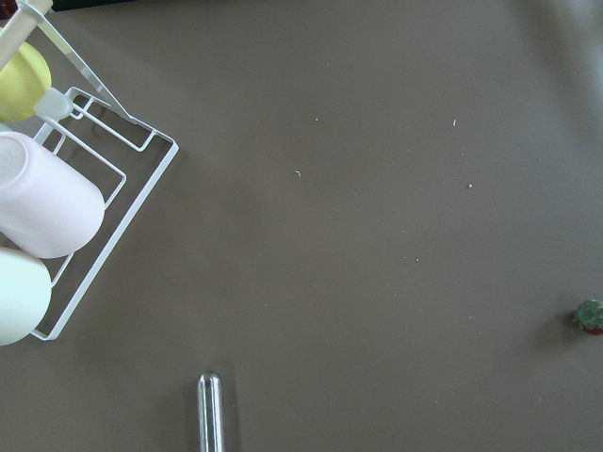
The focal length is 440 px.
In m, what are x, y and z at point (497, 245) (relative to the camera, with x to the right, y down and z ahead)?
(0.197, 0.017, 0.440)

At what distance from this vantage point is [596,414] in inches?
15.96

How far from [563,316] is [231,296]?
324 millimetres

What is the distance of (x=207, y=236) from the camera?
440 millimetres

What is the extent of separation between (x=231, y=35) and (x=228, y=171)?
0.161 m

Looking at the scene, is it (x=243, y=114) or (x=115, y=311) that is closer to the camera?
(x=115, y=311)

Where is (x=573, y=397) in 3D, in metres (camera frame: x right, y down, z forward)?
(0.254, 0.159, 0.409)

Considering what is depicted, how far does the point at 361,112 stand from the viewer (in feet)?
1.541

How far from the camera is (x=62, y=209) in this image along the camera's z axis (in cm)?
31.9

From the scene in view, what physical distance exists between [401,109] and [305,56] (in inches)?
4.75

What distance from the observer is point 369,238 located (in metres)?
0.440

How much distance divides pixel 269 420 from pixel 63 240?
0.776 feet

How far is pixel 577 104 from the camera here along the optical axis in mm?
473

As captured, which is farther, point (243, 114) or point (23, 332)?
point (243, 114)

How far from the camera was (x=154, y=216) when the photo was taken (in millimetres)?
444

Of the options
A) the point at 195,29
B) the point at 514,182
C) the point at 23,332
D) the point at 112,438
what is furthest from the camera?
the point at 195,29

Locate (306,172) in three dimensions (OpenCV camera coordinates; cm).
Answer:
(0.5, -5.8, 45.5)

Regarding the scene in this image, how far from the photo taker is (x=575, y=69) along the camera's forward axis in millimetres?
482

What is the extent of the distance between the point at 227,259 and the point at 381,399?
19.8 cm

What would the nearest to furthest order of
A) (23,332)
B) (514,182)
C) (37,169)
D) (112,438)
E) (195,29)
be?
(37,169), (23,332), (112,438), (514,182), (195,29)

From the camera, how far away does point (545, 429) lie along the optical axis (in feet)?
1.320

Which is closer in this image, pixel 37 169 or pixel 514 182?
pixel 37 169

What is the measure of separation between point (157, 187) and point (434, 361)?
1.060 ft
